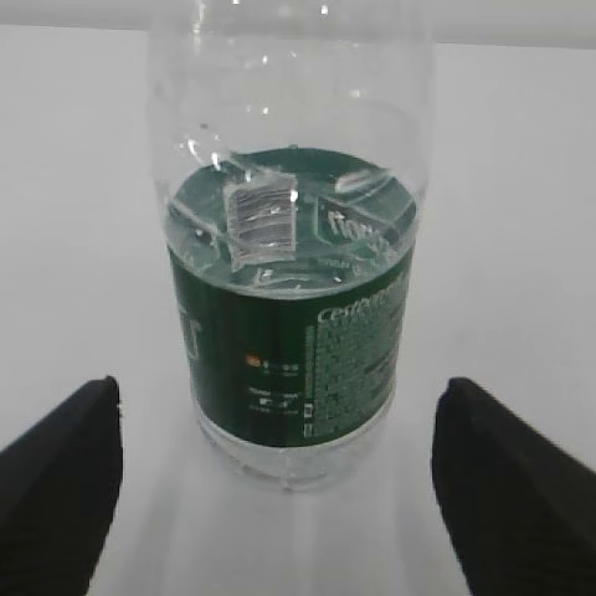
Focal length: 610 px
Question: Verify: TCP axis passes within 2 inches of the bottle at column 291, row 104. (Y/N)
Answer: Y

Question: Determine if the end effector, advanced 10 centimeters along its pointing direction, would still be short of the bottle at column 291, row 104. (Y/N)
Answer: Y

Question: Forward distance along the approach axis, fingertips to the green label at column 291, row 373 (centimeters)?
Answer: I'd say 1.6 centimeters.

